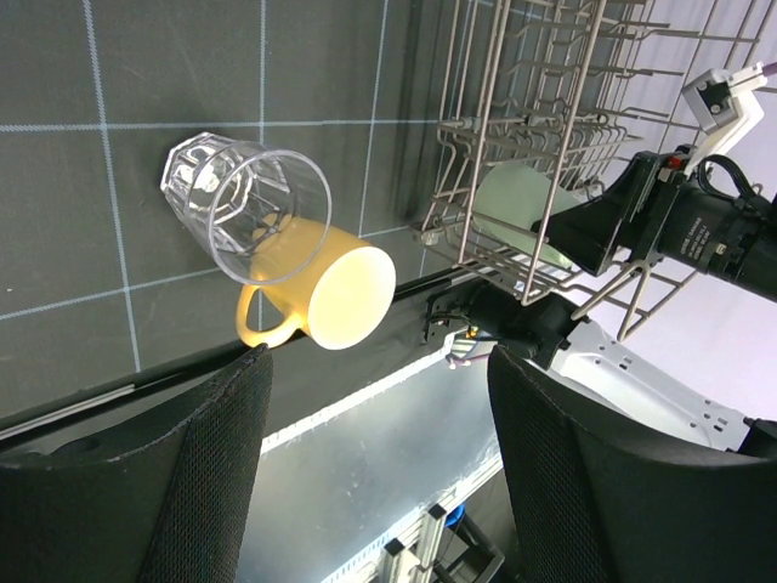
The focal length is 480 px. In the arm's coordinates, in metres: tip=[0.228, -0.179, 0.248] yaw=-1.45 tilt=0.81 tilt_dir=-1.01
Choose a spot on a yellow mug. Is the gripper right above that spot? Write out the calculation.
Yellow mug: at (338, 296)
Spot straight below the gripper: (117, 176)
Offset right in the image ~ 0.089 m
Offset up in the image ~ -0.082 m
Image right, in the arm's axes = (cos(yaw), sin(yaw)) = (cos(-1.45), sin(-1.45)) = (0.121, -0.993)
Image up, in the arm's axes = (-sin(yaw), cos(yaw)) = (0.993, 0.121)
Move = offset right * image right + offset up * image up = 0.089 * (0.121, -0.993) + (-0.082) * (0.993, 0.121) = (-0.071, -0.098) m
Target = tip + move = (0.228, -0.179) + (-0.071, -0.098) = (0.157, -0.277) m
Length of the move = sqrt((-0.071)**2 + (-0.098)**2) = 0.121 m
Lined up (within 0.02 m)? 0.121 >= 0.02, so no
